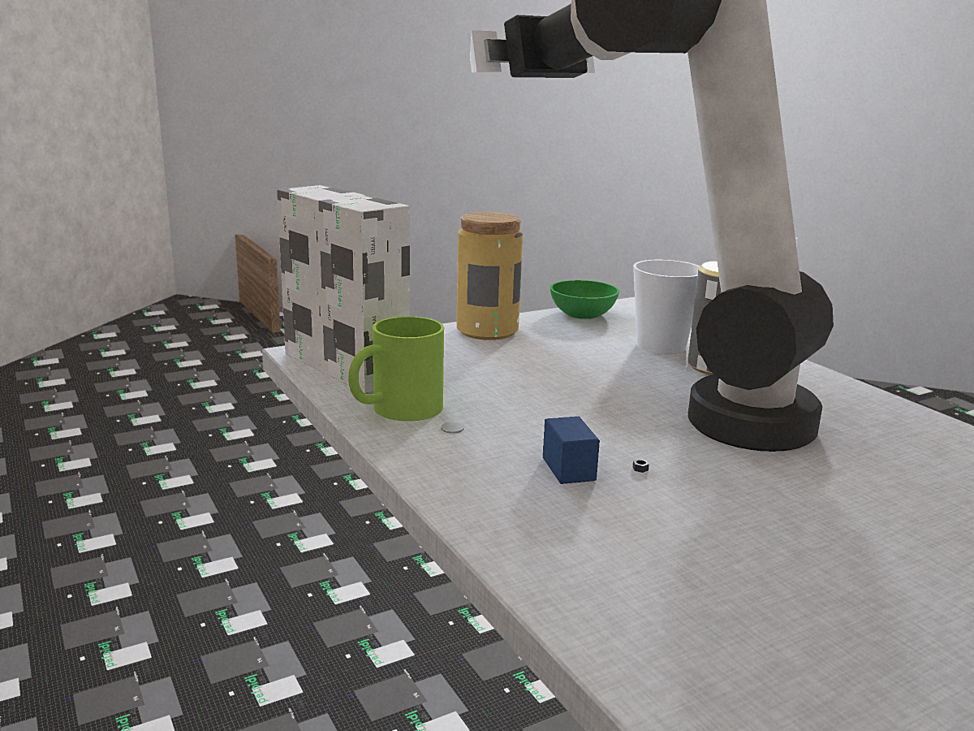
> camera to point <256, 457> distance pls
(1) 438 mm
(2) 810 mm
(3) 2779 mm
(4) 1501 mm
3
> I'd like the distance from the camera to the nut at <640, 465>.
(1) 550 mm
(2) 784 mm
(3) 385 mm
2
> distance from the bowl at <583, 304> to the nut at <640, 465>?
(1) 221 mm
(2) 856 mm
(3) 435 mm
3
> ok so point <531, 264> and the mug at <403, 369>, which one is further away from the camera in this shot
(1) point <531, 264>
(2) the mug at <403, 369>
1
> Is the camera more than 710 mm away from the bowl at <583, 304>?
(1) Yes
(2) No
1
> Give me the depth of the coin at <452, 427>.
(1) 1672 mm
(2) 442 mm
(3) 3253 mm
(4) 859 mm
4
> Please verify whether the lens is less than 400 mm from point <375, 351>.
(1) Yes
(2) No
2
